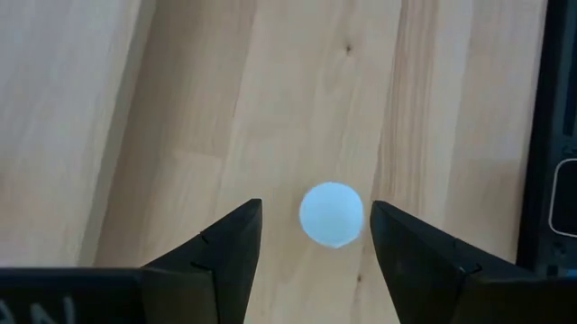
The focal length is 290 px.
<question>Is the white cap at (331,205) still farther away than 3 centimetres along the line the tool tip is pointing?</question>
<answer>no</answer>
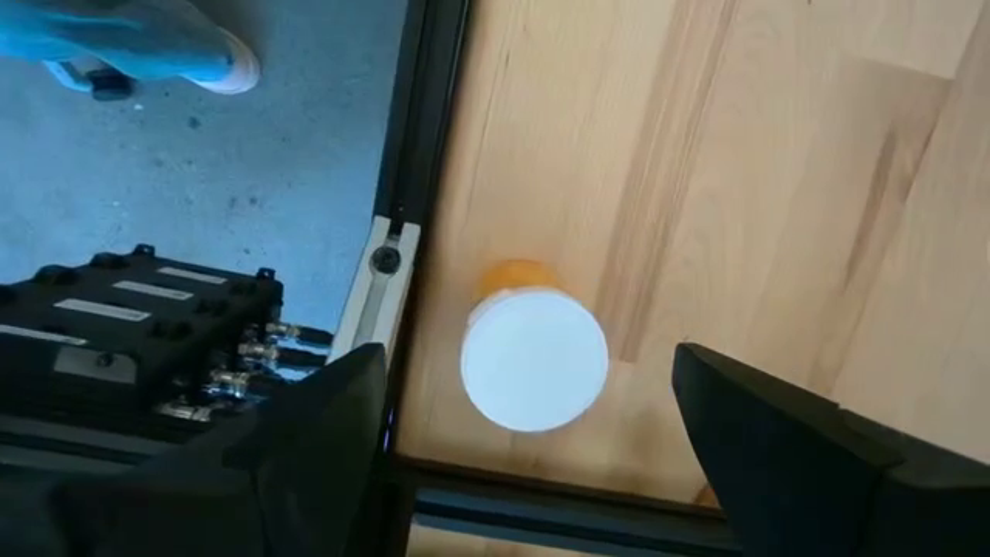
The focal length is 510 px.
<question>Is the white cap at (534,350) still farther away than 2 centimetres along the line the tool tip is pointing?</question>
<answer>yes</answer>
